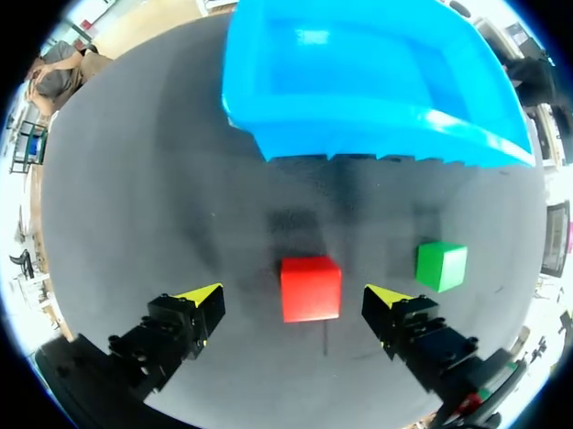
camera to the spot at (283, 217) distance pls
4.6 in.

Where in the image do you see the small red cube, and how far from the camera (in inches)?
(311, 289), 3.6 in

